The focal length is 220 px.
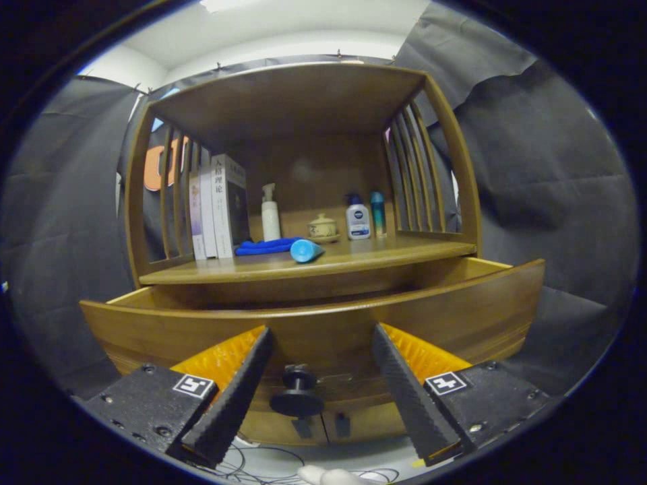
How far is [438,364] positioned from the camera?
0.08 m

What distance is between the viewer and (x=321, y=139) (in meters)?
0.62

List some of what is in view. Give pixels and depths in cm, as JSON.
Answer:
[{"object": "drawer", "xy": [315, 330], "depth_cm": 13.8}]

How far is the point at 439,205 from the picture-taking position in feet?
1.18

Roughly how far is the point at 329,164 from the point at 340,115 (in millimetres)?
187

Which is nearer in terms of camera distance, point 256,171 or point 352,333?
point 352,333

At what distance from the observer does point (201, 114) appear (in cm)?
35.7

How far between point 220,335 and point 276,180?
57.3 centimetres

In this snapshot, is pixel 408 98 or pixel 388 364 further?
pixel 408 98

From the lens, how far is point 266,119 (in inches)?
18.19

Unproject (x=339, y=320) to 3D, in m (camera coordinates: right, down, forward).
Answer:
(0.011, 0.060, 0.138)

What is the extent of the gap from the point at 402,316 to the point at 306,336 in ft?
0.23

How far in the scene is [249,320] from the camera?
0.14 m

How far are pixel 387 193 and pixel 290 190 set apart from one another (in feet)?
0.97

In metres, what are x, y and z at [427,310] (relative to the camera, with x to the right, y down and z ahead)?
(0.078, 0.057, 0.141)

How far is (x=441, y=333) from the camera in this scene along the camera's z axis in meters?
0.14

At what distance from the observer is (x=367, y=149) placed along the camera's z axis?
63.5cm

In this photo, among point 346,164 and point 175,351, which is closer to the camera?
point 175,351
